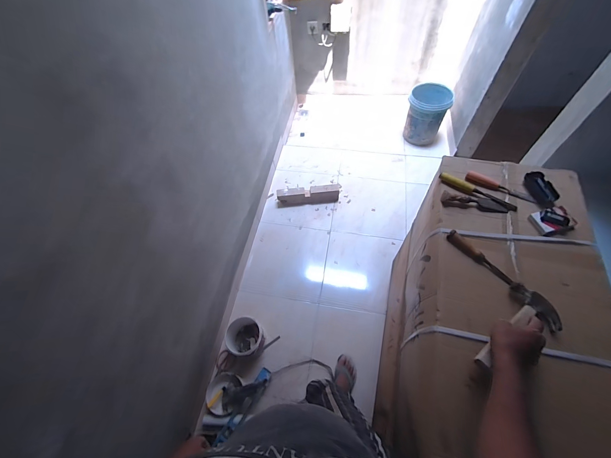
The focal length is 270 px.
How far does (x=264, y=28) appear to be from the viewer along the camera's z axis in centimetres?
155.7

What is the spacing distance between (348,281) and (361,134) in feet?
5.220

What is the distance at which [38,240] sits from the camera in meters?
0.583

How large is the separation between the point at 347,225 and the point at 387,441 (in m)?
1.153

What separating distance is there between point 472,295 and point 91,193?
995 millimetres

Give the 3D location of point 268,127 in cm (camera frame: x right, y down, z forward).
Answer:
(-24.6, -67.8, 179.6)

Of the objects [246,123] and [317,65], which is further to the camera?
[317,65]

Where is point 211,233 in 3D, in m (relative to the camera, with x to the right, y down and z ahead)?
(-0.427, 0.018, 1.224)

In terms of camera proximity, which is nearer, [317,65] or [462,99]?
[462,99]

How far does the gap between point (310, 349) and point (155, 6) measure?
5.004ft

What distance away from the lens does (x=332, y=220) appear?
6.012 ft

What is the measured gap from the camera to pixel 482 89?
1.691 m

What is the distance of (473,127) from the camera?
1.875 metres

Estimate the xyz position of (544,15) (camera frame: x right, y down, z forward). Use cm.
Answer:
(117.4, -104.7, 132.7)

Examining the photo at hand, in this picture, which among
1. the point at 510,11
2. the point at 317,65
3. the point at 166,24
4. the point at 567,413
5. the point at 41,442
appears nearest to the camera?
the point at 567,413

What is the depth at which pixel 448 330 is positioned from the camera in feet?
2.100

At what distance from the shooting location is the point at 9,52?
0.460m

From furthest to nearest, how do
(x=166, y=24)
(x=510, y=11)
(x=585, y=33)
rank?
1. (x=510, y=11)
2. (x=585, y=33)
3. (x=166, y=24)

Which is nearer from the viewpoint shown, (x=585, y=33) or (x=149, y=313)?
(x=149, y=313)

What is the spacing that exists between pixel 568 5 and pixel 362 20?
3.890ft

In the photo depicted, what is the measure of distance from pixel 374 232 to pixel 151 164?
52.33 inches

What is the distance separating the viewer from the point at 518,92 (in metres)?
1.594

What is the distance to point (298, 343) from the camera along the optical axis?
4.790 feet
